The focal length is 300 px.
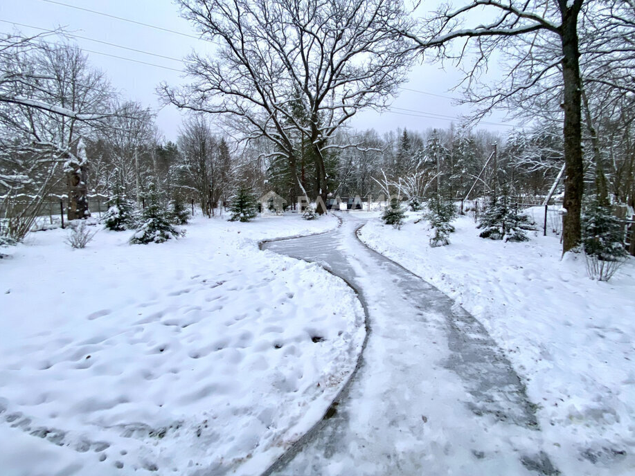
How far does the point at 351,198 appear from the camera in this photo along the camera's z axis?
37.0 meters

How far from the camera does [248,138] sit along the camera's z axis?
2161cm

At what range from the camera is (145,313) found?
3.90 m

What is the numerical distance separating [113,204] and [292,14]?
15.3m

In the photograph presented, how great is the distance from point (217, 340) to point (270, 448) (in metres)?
1.56

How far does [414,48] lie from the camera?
732cm

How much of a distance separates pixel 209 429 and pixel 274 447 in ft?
1.76

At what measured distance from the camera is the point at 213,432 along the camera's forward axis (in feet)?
7.55

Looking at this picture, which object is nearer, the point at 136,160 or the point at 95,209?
the point at 136,160

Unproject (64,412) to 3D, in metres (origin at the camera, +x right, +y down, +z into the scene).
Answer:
(-1.87, 1.29, 2.28)

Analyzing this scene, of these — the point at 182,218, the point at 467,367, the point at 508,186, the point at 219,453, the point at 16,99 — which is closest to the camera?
the point at 219,453

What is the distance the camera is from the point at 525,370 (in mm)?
2918

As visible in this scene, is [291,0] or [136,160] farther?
[136,160]

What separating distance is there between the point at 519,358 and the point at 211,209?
20654 mm

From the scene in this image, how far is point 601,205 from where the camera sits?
265 inches

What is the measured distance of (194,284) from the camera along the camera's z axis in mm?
5136

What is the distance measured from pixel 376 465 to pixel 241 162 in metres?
31.2

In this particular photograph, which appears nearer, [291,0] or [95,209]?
[291,0]

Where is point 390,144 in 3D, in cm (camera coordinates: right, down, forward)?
(1132, -1431, 4485)

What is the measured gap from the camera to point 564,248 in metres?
6.43

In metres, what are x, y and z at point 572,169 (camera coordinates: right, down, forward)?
(5.56, -1.51, 6.19)

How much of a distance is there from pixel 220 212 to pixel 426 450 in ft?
71.1

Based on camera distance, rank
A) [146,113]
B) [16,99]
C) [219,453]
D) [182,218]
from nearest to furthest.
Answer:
[219,453] → [16,99] → [146,113] → [182,218]
